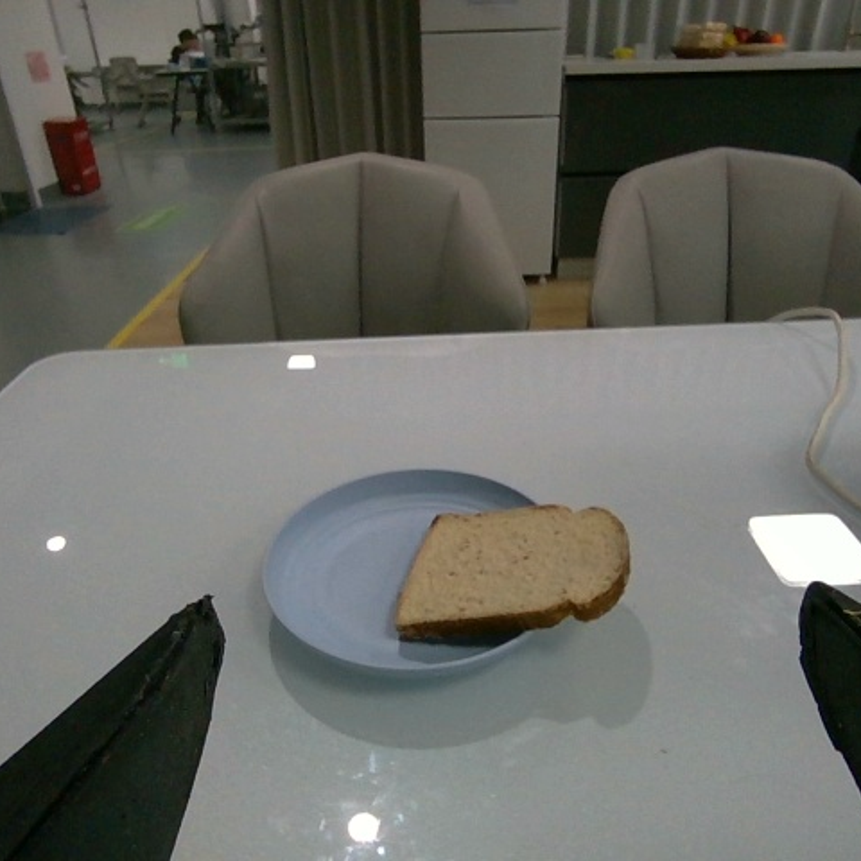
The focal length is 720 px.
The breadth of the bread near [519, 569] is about 136 mm.
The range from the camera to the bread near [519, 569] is 431 mm.
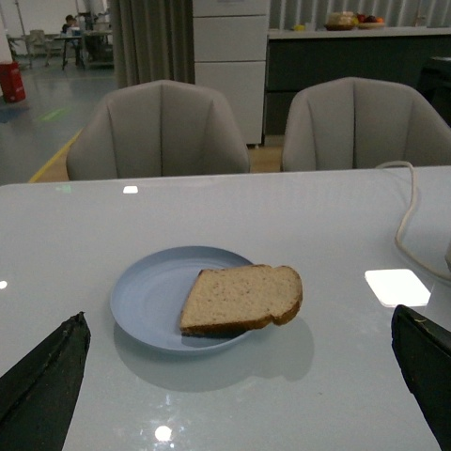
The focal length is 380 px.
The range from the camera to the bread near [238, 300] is 433 mm.
